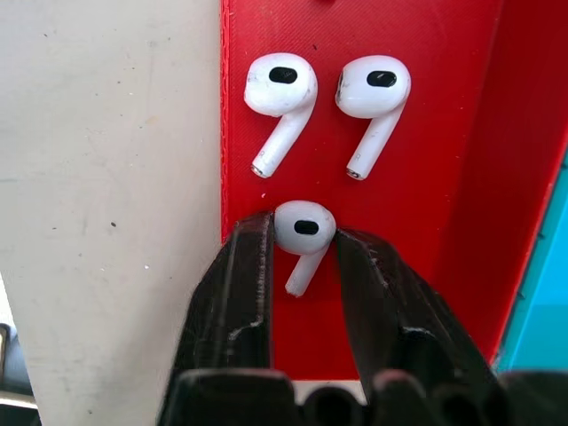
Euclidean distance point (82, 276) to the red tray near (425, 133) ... 0.112 m.
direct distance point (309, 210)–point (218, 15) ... 0.055 m.
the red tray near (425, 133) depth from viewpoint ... 0.098 m.
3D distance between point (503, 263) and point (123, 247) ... 0.105 m.
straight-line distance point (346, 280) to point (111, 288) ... 0.075 m.
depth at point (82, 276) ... 0.110 m.
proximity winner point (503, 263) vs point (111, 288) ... Point (503, 263).
